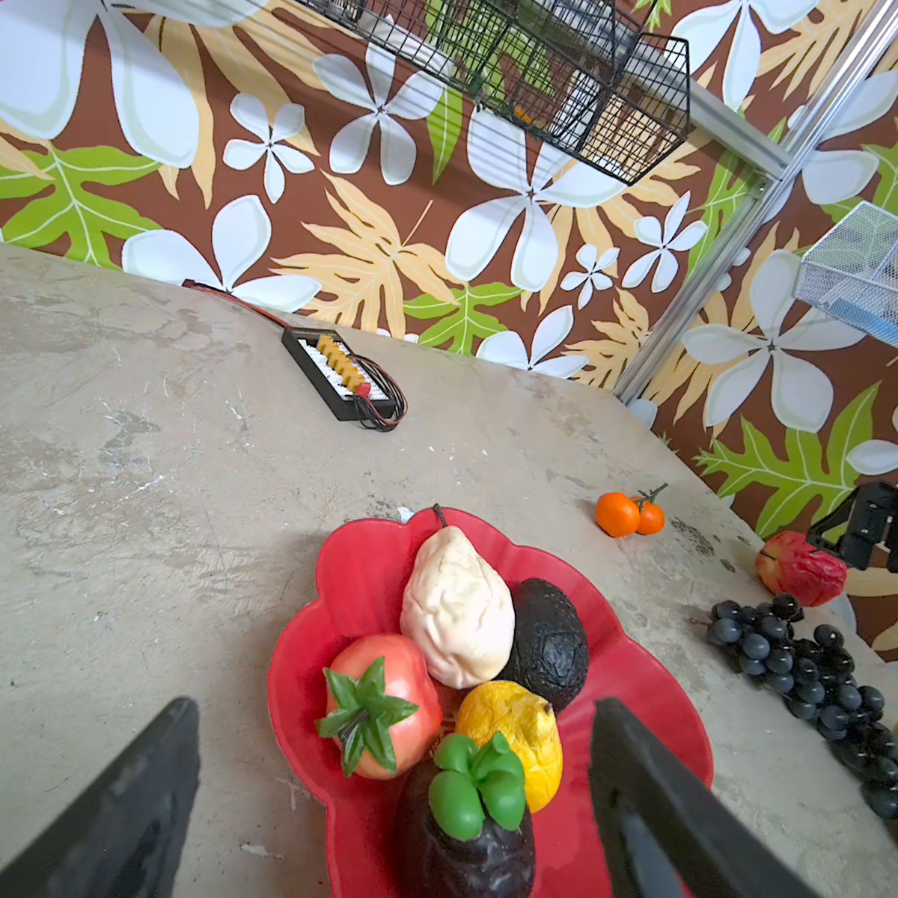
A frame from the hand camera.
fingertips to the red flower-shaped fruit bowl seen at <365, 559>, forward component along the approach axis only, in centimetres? About 18 cm.
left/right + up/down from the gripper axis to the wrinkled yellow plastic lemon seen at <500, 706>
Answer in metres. Right 0.06 m, down 0.14 m.
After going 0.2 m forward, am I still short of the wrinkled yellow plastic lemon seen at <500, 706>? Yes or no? No.
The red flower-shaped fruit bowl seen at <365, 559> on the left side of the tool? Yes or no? Yes.
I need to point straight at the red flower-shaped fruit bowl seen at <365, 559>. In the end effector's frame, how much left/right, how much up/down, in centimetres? Left 2 cm, down 11 cm.
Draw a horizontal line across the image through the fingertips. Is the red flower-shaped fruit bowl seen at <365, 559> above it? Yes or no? Yes.
